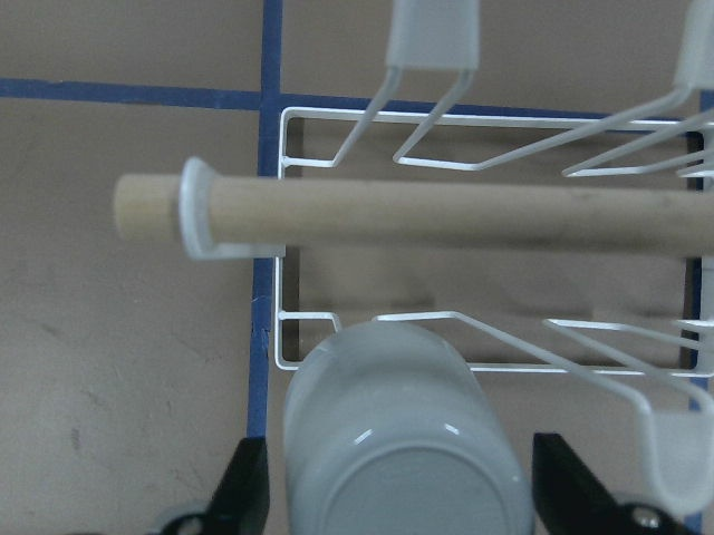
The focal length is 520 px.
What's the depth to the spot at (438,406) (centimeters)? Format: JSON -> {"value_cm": 12.3}
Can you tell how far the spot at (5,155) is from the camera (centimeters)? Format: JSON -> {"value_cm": 26.3}
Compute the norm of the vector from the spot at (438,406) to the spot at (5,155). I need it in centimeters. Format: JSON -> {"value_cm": 26.2}
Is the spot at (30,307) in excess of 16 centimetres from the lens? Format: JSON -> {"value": true}
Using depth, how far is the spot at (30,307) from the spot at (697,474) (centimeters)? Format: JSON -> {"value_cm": 29.0}
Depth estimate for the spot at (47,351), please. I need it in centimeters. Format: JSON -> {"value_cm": 26.5}
